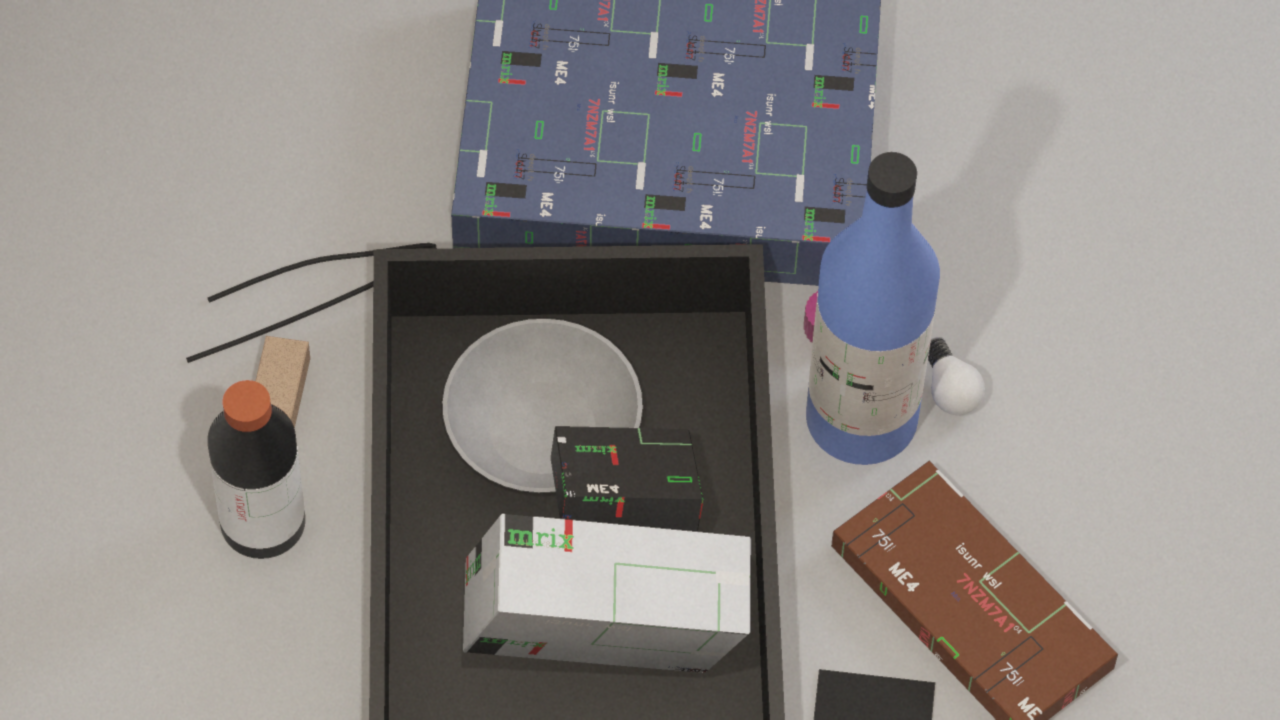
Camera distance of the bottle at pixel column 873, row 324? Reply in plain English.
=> The distance from the camera to the bottle at pixel column 873, row 324 is 2.57 m.
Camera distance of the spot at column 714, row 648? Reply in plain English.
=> The distance from the camera to the spot at column 714, row 648 is 2.56 m.
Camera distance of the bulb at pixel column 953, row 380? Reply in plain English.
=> The distance from the camera to the bulb at pixel column 953, row 380 is 2.72 m.
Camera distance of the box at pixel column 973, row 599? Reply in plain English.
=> The distance from the camera to the box at pixel column 973, row 599 is 2.65 m.
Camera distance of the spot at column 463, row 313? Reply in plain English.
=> The distance from the camera to the spot at column 463, row 313 is 2.77 m.
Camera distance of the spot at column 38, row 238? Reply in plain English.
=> The distance from the camera to the spot at column 38, row 238 is 2.80 m.
